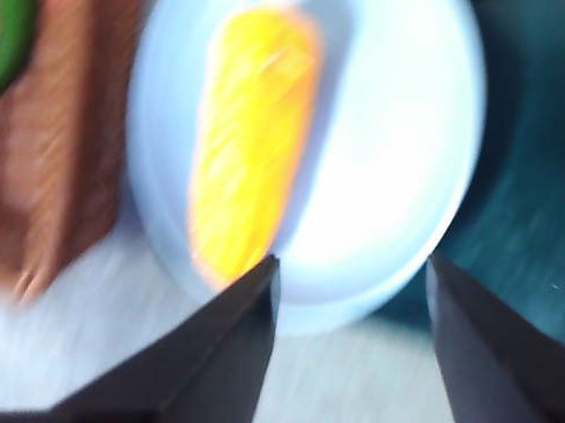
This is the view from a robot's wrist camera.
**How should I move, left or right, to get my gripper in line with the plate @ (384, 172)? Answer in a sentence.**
In the photo, the plate is found to the right of the gripper.

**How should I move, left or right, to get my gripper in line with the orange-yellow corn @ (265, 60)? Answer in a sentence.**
In the photo, the orange-yellow corn is found to the left of the gripper.

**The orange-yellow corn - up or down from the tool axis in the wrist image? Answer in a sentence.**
For pointing at the orange-yellow corn, the required shift in the wrist image is up.

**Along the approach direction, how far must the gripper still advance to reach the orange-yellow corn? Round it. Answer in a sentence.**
In the gripper's forward direction, the gap from the tips to the orange-yellow corn measures 11 centimeters.

